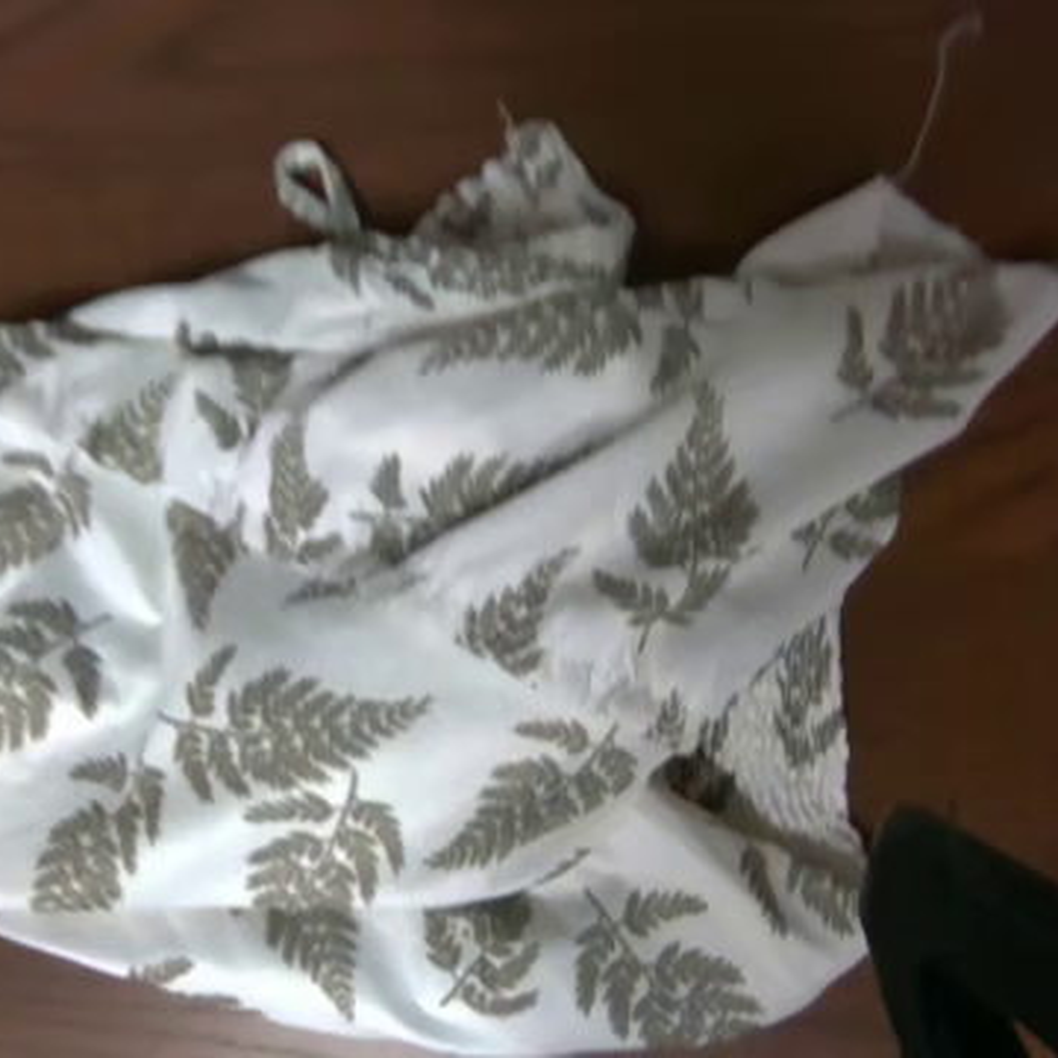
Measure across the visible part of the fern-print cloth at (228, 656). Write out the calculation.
Physical span ≈ 34.2 cm
Edge pixels: (172, 989), (315, 155)
Apparent span = √((315 − 172)² + (989 − 155)²) = 846 px
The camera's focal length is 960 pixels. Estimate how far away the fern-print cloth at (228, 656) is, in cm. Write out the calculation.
Depth = focal length × physical span / apparent span = 960 × 34.2 / 846 = 38.8 cm
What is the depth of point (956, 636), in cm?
34.0
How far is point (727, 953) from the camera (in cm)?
32.5
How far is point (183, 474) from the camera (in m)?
0.374
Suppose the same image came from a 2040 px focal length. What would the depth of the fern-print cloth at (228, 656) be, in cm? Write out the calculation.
Depth = focal length × physical span / apparent span = 2040 × 34.2 / 846 = 82.5 cm
